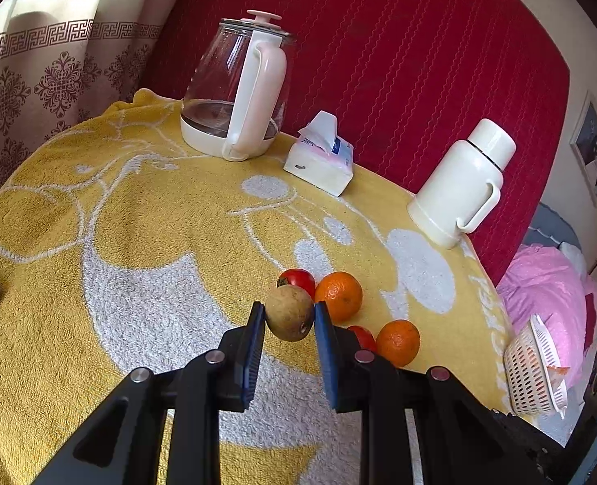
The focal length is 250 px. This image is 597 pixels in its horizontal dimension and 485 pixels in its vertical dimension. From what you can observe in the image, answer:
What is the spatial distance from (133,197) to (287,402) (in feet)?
0.695

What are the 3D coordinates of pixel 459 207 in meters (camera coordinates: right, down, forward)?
(0.274, -0.060, 0.362)

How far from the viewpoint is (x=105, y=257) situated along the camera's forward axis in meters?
0.147

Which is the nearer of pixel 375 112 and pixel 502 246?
pixel 375 112

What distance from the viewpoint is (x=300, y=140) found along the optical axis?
0.330 metres

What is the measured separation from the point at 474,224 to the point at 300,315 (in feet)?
1.221

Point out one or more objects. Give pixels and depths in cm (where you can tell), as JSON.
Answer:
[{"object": "tissue box", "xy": [320, 163], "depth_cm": 33.3}, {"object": "glass kettle", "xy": [238, 94]}, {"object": "white thermos", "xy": [459, 188], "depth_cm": 35.2}, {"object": "brown kiwi", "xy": [290, 313], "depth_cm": 11.3}]

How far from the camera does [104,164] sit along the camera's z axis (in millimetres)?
201

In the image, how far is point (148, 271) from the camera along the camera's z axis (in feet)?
0.528

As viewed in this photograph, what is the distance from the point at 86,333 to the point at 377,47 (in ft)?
2.991

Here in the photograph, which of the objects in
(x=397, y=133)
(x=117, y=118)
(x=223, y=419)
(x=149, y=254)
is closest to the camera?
(x=223, y=419)

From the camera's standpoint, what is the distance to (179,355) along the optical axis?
131 mm

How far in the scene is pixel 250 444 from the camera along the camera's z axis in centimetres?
10.9

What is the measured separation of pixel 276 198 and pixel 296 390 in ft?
0.681

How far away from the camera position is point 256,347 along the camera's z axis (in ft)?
0.284

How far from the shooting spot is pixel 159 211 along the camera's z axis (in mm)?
199

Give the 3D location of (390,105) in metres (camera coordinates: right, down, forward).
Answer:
(0.295, -0.436, 0.675)

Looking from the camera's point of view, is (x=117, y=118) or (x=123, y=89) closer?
(x=117, y=118)
